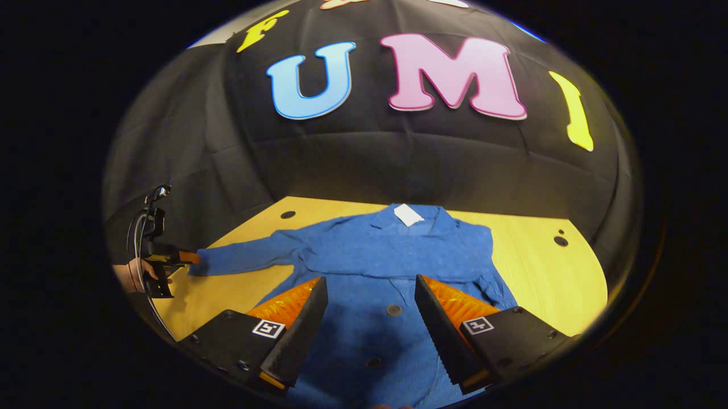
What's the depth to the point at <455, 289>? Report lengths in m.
~0.108 m

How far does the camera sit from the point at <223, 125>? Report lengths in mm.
~558 mm

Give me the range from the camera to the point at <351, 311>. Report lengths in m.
~0.240 m

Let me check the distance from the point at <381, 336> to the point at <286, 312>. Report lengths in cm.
~18.1 cm

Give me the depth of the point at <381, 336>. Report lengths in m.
~0.193 m

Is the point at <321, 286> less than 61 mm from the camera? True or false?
false

